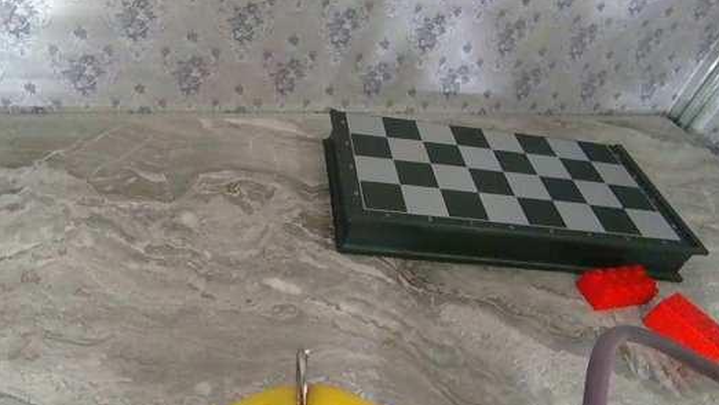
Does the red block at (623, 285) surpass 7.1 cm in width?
nope
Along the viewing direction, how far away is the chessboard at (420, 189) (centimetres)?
51.6 cm
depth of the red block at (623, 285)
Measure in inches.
19.3 in
